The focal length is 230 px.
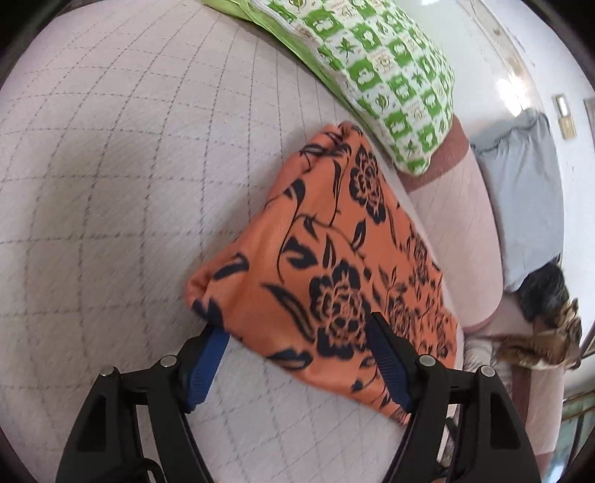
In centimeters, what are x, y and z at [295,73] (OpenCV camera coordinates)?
(-0.2, -25.1, 24.2)

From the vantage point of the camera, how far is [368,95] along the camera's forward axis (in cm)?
26.5

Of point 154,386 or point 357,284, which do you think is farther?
point 357,284

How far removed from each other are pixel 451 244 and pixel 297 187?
58.4 centimetres

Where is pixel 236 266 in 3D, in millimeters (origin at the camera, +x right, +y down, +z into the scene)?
(-29, 6, 105)

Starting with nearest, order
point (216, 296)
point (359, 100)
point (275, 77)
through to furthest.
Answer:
point (216, 296) → point (275, 77) → point (359, 100)

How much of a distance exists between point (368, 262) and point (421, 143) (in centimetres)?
27.3

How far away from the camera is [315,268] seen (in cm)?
14.1

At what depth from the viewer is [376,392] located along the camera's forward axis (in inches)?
6.24

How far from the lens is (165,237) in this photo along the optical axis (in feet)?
0.34

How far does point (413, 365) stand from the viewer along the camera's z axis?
0.229ft

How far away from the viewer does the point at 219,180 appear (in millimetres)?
133

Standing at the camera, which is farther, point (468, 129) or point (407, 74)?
point (468, 129)

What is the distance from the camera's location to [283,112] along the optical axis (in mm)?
199

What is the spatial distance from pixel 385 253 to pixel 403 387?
17.4cm

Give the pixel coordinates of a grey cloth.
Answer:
[528,193]

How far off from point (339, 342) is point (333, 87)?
1.144 ft

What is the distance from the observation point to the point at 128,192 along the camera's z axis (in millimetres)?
91

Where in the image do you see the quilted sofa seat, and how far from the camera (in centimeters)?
(111, 185), 8.4 centimeters
